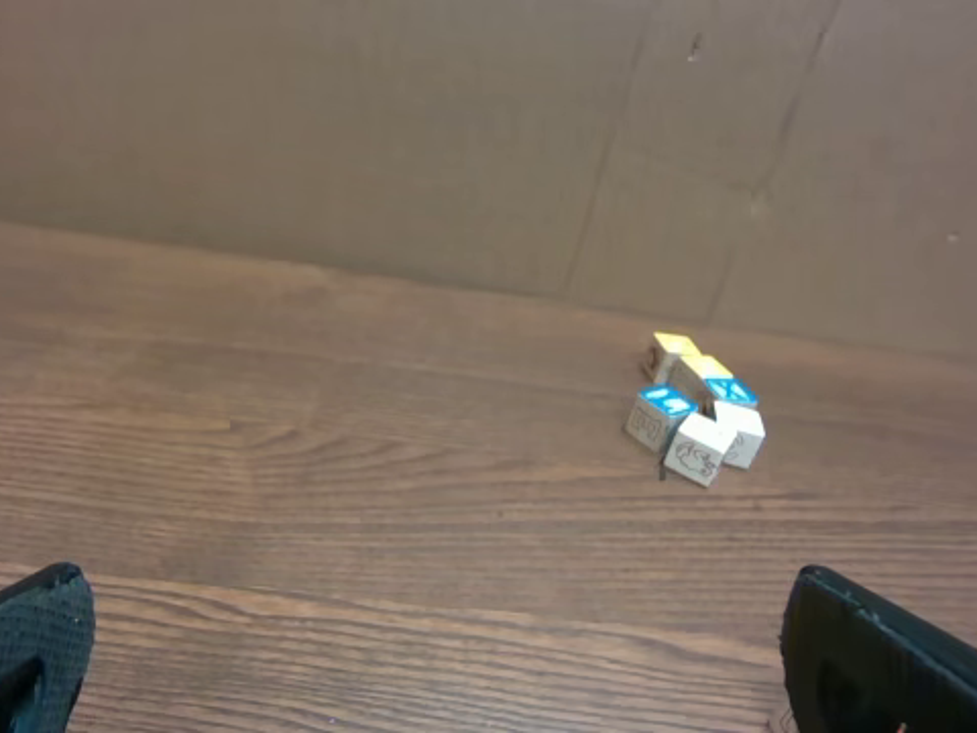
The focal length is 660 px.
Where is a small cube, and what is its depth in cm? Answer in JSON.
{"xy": [703, 438], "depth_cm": 40.3}
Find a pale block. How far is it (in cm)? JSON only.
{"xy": [735, 416], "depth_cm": 42.9}
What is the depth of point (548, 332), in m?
0.566
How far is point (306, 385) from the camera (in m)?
0.437
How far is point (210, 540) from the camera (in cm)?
31.2
